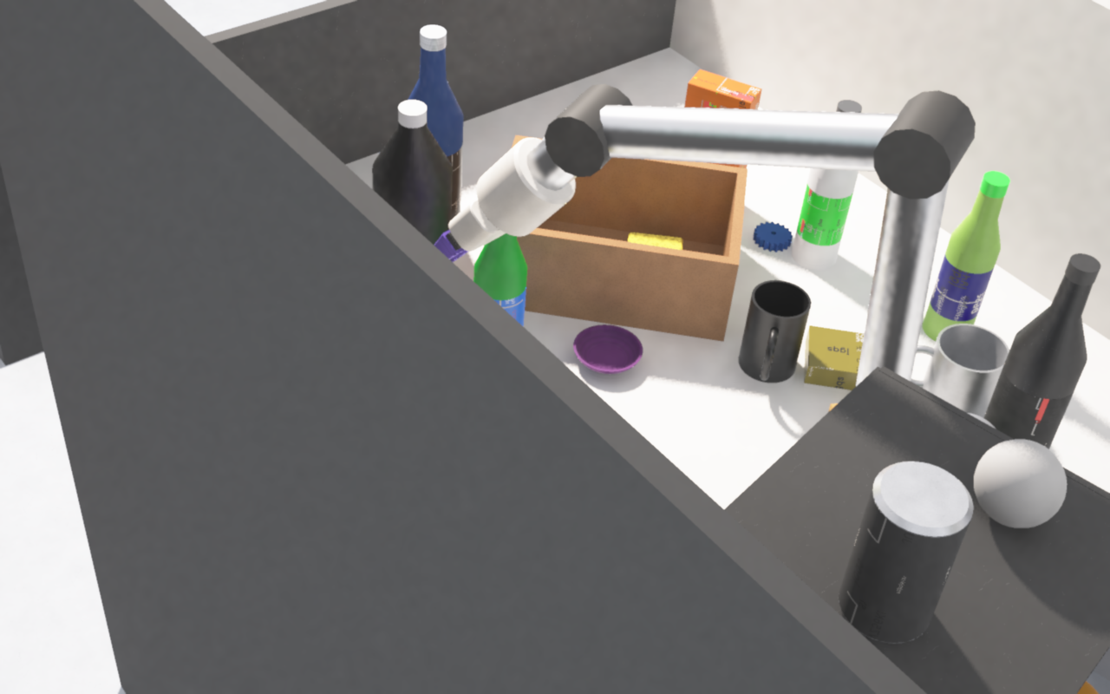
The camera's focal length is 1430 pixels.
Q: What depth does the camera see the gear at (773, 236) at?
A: about 1.89 m
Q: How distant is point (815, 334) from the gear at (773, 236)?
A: about 0.21 m
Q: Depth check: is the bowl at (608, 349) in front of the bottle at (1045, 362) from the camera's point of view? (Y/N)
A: N
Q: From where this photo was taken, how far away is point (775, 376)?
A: about 1.69 m
